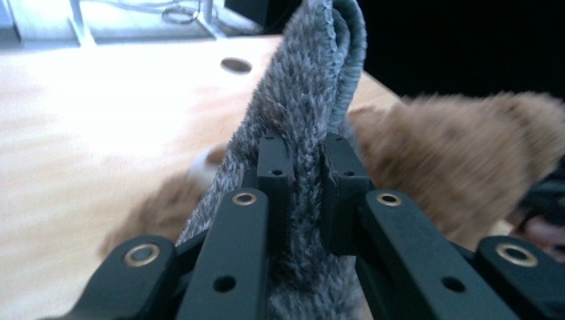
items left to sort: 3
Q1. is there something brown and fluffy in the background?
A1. yes, there's something brown and fluffy behind the gripper.

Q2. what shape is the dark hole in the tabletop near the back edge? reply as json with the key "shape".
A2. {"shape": "round"}

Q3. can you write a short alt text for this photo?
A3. a black robot gripper holds up some fuzzy fabric, with something brown and fluffy behind it.

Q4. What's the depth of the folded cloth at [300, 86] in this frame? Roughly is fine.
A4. 10 cm

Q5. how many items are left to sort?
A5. there are 3 items left to sort.

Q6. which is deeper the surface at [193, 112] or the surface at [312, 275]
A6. The surface at [193, 112]

